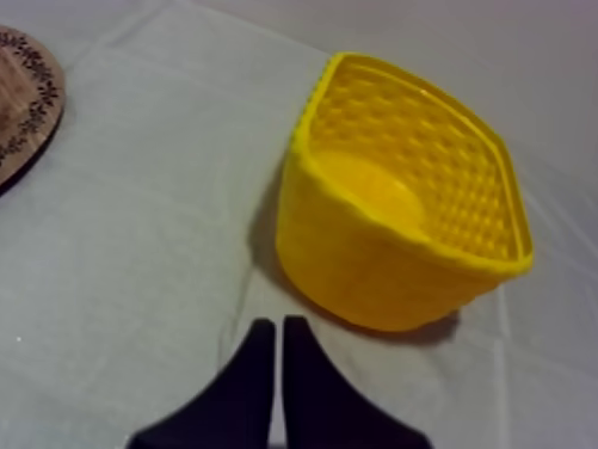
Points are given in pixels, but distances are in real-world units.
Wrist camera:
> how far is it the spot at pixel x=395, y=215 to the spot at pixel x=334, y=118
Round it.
approx. 11 cm
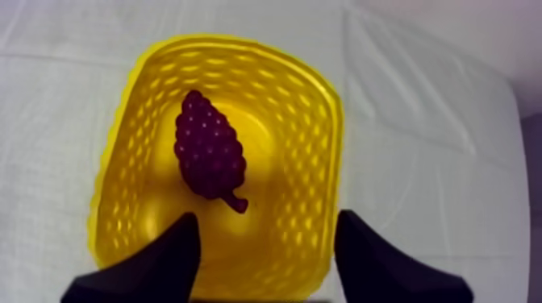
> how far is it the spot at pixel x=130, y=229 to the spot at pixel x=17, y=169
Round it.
approx. 17 cm
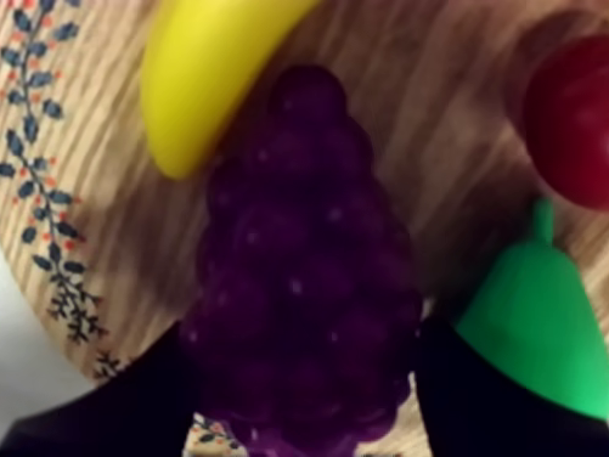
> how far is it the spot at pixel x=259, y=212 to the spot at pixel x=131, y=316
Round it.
approx. 8 cm
